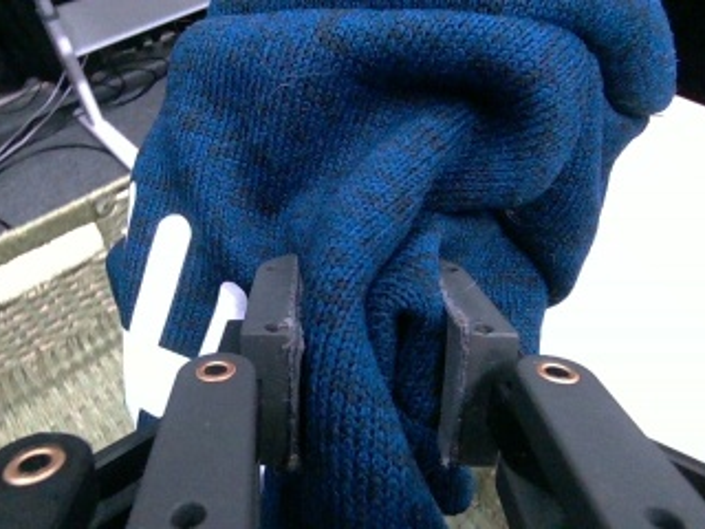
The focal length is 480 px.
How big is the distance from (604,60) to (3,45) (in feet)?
7.12

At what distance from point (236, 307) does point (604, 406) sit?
0.07 m

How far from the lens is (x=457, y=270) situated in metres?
0.10

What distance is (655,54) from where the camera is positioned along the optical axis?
96 millimetres

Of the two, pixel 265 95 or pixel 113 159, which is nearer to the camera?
pixel 265 95

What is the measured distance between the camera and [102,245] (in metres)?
0.34

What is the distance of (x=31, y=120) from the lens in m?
1.61

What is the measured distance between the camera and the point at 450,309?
0.08 m

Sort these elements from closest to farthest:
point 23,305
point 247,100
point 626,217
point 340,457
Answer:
point 340,457, point 247,100, point 23,305, point 626,217

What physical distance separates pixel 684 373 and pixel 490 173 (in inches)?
14.51

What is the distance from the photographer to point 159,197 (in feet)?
0.37

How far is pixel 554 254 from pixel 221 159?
75mm

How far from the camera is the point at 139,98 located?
1752mm

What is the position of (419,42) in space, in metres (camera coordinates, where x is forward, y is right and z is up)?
(0.087, 0.012, 0.040)

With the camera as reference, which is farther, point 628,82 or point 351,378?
point 628,82

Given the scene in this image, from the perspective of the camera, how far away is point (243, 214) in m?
0.10

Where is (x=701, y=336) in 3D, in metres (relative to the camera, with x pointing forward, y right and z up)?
(0.395, 0.272, -0.056)

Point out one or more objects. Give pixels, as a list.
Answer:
- slot handle [36,265]
